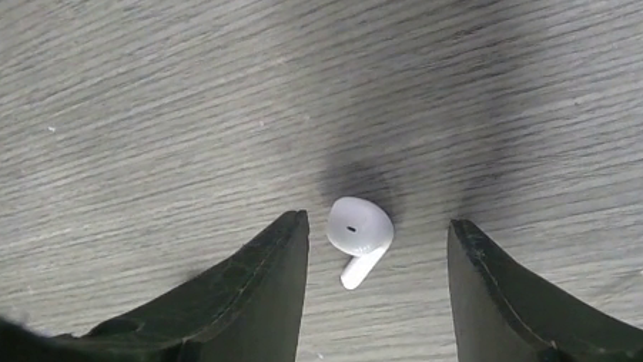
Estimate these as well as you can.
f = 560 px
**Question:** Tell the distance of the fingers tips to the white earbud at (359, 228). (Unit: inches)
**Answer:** 0.2in

